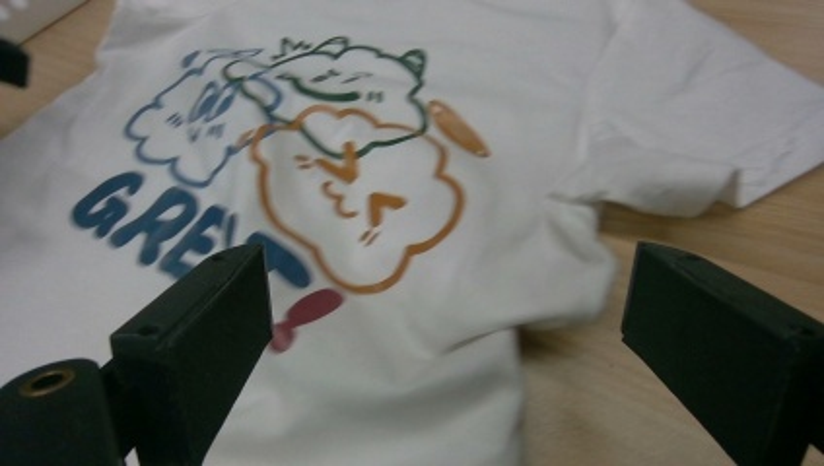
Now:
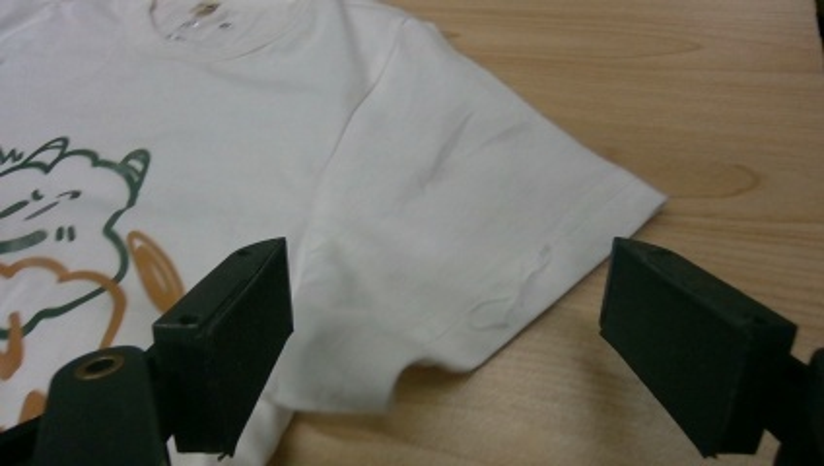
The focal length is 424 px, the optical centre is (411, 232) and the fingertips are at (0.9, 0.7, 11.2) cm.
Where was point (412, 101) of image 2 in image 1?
[658, 37]
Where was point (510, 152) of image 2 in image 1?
[746, 79]
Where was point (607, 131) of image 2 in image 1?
out of view
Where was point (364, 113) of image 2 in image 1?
[617, 41]
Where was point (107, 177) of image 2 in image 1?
[391, 66]
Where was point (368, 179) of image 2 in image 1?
[629, 84]
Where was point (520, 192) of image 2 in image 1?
[759, 105]
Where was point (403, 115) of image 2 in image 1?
[651, 45]
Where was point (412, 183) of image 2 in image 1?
[668, 91]
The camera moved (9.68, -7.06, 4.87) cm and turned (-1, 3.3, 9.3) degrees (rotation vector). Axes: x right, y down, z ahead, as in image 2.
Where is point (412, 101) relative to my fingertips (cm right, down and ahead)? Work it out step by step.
Match in image 1: (658, 37)
Lens distortion: small
Without the rotation = (658, 37) rotated by (1, -3.3, -9.3) degrees = (594, -1)
Parallax in x = 594 - 412 = 182 px
Pixels from centre = 594 - 411 = 183 px
Depth = (focal length * move right - pixels from centre * move ahead) / parallax = (424 * 9.68 - 183 * 4.87) / 182 = (4104.32 - 891.21) / 182 = 3213.11 / 182 = 17.7 cm
Right of the camera = (x - centre x) * depth / focal length = (412 - 411) * 17.7 / 424 = 0.0 cm
Down from the camera = (y - centre y) * depth / focal length = (101 - 232) * 17.7 / 424 = -5.5 cm
From the fingertips = (right, down, depth) - fingertips = (0.0, -5.5, 17.7) - (0.9, 0.7, 11.2) = (-0.9, -6.2, 6.5) cm
Between the fingers? no
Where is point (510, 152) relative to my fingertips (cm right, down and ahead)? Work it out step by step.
Match in image 1: (746, 79)
Lens distortion: small
Without the rotation = (746, 79) rotated by (1, -3.3, -9.3) degrees = (682, 28)
Parallax in x = 682 - 510 = 172 px
Pixels from centre = 682 - 411 = 271 px
Depth = (focal length * move right - pixels from centre * move ahead) / parallax = (424 * 9.68 - 271 * 4.87) / 172 = (4104.32 - 1319.77) / 172 = 2784.55 / 172 = 16.2 cm
Right of the camera = (x - centre x) * depth / focal length = (510 - 411) * 16.2 / 424 = 3.8 cm
Down from the camera = (y - centre y) * depth / focal length = (152 - 232) * 16.2 / 424 = -3.1 cm
From the fingertips = (right, down, depth) - fingertips = (3.8, -3.1, 16.2) - (0.9, 0.7, 11.2) = (2.9, -3.8, 5.0) cm
Between the fingers? no
